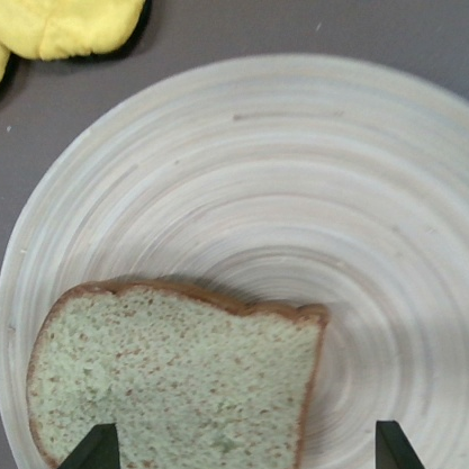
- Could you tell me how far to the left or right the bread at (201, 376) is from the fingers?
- left: 26 mm
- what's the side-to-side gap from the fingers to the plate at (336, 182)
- right: 40 mm
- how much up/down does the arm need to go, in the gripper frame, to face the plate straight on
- up: 96 mm
